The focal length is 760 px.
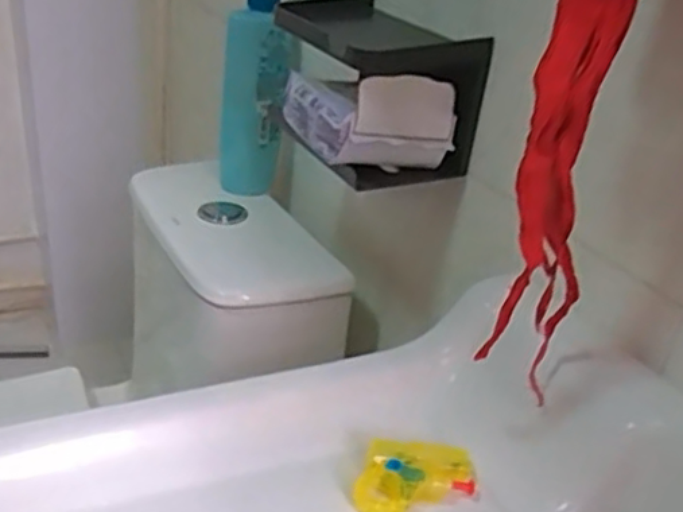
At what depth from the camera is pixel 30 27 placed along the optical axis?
1.681m

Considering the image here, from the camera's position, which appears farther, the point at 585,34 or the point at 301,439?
the point at 301,439

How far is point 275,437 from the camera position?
0.508 m

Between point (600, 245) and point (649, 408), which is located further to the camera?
point (600, 245)

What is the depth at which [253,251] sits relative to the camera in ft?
2.708

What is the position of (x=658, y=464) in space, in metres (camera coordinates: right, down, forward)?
(0.179, 0.123, 0.478)

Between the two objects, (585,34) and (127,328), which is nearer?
(585,34)

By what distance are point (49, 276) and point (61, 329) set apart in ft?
0.491

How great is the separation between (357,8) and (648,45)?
31.8 cm

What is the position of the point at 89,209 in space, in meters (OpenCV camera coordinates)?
(-0.627, -0.119, 1.818)

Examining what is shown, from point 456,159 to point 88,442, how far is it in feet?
1.201

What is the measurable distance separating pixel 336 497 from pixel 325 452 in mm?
38

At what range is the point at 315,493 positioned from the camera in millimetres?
481

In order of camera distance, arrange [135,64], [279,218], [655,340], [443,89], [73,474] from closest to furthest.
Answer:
[73,474]
[655,340]
[443,89]
[279,218]
[135,64]

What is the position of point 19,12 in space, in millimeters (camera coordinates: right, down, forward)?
(-734, -557, 1667)

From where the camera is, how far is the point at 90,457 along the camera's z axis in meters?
0.460

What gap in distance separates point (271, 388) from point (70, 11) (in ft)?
4.540

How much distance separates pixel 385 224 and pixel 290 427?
0.348m

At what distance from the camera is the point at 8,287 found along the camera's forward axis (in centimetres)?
191.2

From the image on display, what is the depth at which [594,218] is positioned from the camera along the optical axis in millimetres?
545

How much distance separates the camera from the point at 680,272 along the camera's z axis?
495 millimetres

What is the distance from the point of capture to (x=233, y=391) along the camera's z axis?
1.717 feet

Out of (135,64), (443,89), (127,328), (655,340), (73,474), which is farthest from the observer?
(127,328)
